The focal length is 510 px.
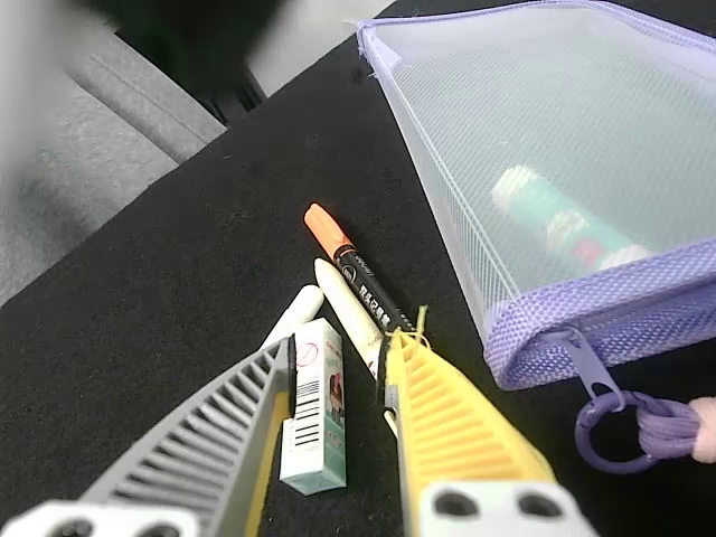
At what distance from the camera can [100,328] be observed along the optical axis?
0.305 meters

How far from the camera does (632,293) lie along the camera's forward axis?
0.389ft

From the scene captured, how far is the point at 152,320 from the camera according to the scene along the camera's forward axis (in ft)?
0.932

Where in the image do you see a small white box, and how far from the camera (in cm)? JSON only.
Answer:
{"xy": [312, 425], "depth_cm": 16.9}

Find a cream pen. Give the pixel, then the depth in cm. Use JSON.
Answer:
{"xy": [344, 304], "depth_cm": 20.7}

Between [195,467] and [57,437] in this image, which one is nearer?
[195,467]

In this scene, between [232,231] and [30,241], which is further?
[30,241]

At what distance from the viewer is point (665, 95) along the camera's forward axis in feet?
0.716

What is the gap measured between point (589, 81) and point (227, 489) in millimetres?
248

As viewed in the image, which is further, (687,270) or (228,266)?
(228,266)

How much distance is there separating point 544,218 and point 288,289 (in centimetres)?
12.1

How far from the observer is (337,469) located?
16.2cm

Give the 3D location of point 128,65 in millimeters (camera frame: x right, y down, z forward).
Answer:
(-217, -196, 510)

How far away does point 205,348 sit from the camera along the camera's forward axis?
0.248 meters

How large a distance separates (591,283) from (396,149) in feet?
0.596

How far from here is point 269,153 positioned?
0.346 m

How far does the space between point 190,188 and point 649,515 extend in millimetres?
325

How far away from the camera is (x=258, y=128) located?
14.79 inches

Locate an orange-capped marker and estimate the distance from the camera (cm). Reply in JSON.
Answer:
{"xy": [358, 275], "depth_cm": 20.9}

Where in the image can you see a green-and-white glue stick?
[559,218]

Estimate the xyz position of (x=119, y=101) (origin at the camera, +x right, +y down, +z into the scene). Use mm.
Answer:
(-223, -158, 504)
